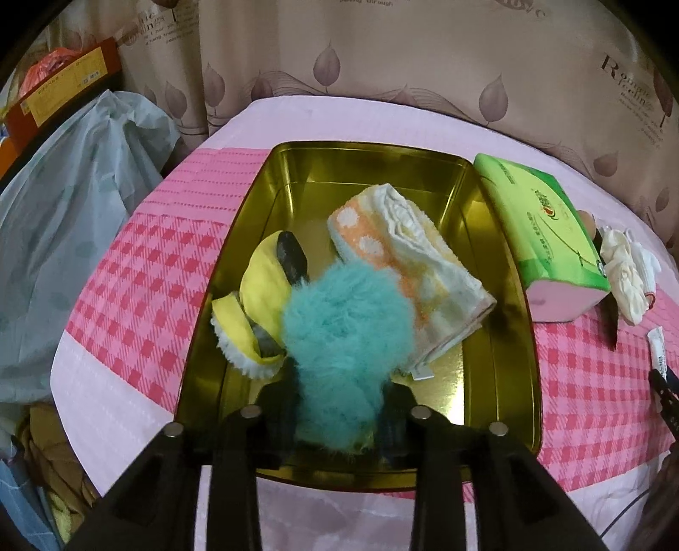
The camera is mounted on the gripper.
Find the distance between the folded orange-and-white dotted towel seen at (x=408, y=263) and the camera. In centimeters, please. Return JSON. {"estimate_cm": 14.7}
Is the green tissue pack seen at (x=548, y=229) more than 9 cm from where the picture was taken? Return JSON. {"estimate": true}
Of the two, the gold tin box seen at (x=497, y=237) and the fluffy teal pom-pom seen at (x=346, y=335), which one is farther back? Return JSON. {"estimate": "gold tin box"}
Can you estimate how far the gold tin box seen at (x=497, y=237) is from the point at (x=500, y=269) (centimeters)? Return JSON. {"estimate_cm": 2.4}
